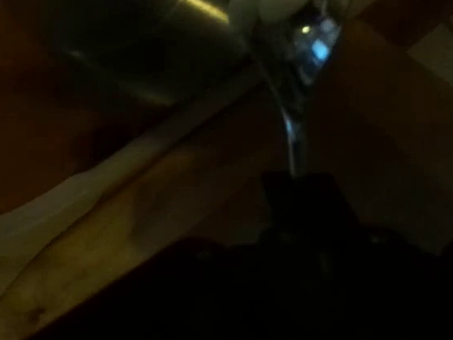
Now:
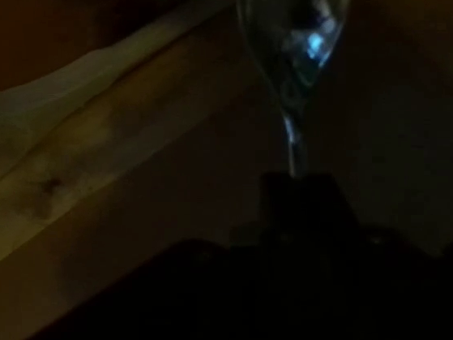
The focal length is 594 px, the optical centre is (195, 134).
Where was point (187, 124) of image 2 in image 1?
[169, 241]
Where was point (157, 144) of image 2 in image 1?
[141, 263]
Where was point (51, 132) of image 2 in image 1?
[37, 259]
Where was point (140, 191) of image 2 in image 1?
hidden
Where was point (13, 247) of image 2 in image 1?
out of view
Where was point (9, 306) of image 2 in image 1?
out of view
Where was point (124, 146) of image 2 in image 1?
[108, 268]
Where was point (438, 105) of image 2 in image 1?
[416, 201]
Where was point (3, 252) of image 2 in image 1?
out of view
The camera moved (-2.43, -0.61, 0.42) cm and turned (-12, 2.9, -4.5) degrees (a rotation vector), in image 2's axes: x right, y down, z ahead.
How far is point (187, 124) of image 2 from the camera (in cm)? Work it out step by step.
Match in image 1: (169, 241)
Lens distortion: small
Without the rotation = (169, 241) rotated by (12, -2.9, 4.5) degrees = (136, 112)
Shift in x = 136 - 187 = -51 px
Pixels from centre = 136 - 195 = -59 px
Depth = (focal length * move right - pixels from centre * move ahead) / shift = (594 * (-2.43) - (-59) * 0.42) / (-51) = (-1443.42 - (-24.78)) / (-51) = -1418.64 / (-51) = 27.8 cm
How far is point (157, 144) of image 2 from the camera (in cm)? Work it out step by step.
Match in image 1: (141, 263)
Lens distortion: small
Without the rotation = (141, 263) rotated by (12, -2.9, 4.5) degrees = (107, 131)
Shift in x = 107 - 157 = -50 px
Pixels from centre = 107 - 195 = -88 px
Depth = (focal length * move right - pixels from centre * move ahead) / shift = (594 * (-2.43) - (-88) * 0.42) / (-50) = (-1443.42 - (-36.96)) / (-50) = -1406.46 / (-50) = 28.1 cm
